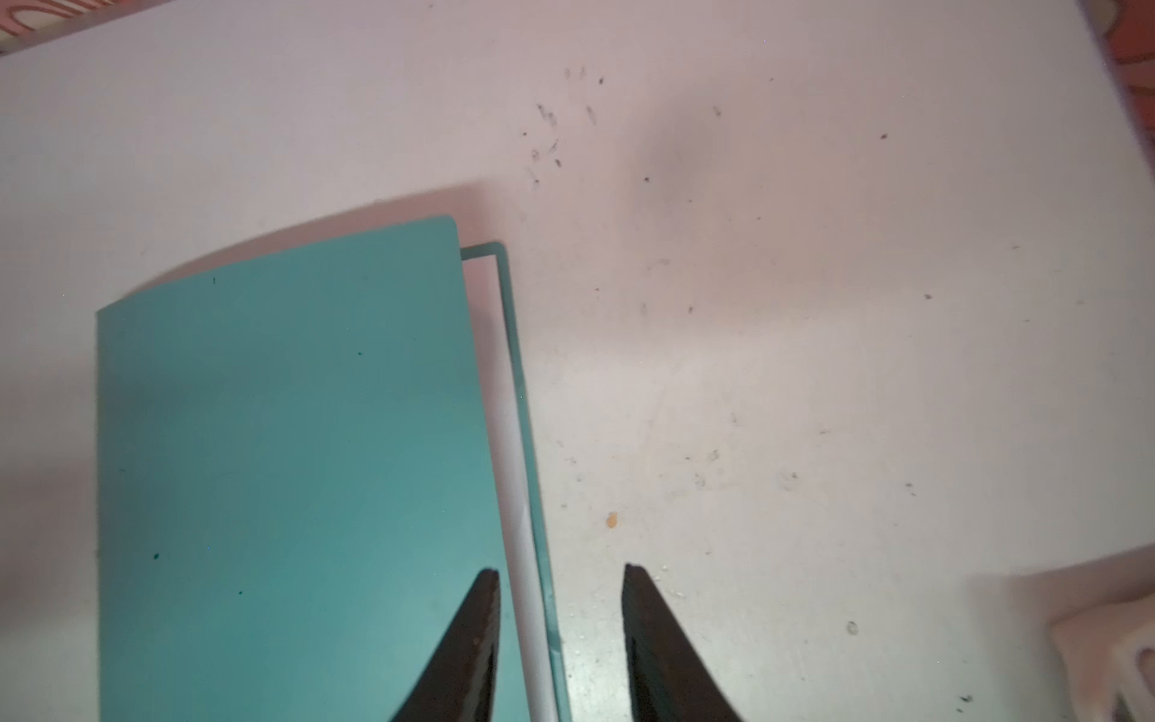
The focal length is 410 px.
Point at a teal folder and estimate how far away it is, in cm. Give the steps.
Position in the image: (298, 500)
Edge pixels: (98, 526), (491, 468)
Size in the image = sqrt((491 - 98)^2 + (526 - 468)^2) = 397 px
True size ≈ 24.1 cm
Depth = focal length * true size / size in the image = 410 * 24.1 / 397 = 24.9 cm
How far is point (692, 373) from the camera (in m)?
0.223
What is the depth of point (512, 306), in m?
0.236
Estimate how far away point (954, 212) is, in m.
0.219
